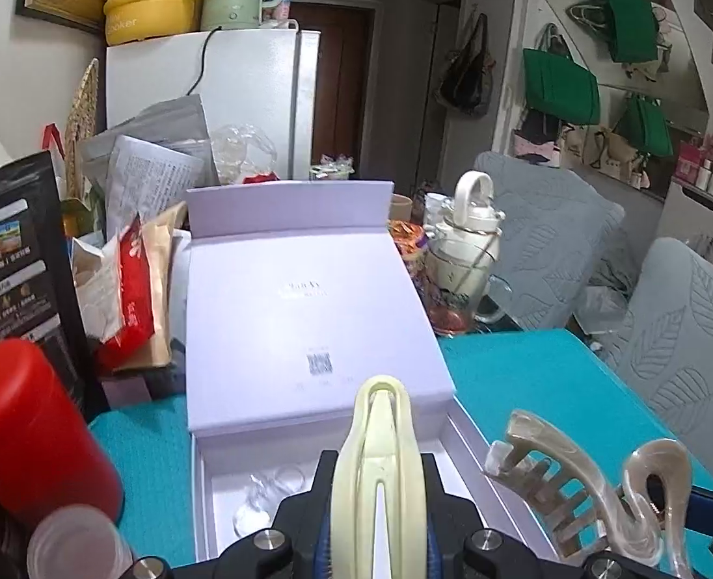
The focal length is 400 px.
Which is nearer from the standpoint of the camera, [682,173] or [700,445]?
[700,445]

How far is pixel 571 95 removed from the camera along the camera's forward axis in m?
1.538

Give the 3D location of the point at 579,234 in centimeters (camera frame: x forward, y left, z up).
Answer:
(69.5, -43.3, 12.3)

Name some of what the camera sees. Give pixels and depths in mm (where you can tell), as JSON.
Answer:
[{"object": "white kettle", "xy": [470, 244], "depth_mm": 527}, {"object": "clear clip", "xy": [270, 492]}, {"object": "open lavender box", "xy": [309, 323], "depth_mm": 351}, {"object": "red canister", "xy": [17, 433]}]

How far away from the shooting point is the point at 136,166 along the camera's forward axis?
17.23 inches

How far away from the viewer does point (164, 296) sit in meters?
0.353

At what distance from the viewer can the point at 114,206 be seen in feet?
1.510

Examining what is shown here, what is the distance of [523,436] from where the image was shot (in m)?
0.120

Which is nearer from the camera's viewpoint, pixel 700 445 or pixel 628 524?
pixel 628 524

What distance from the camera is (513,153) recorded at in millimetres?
1799

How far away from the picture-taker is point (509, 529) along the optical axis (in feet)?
0.789

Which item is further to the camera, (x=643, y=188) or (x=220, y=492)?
(x=643, y=188)

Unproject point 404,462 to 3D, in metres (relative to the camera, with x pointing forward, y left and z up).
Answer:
(0.092, -0.012, -0.043)

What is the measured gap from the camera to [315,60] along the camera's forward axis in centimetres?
86.5

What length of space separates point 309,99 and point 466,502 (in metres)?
0.996

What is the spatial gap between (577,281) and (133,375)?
730 millimetres

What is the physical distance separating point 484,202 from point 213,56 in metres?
0.695

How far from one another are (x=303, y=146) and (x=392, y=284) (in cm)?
69.9
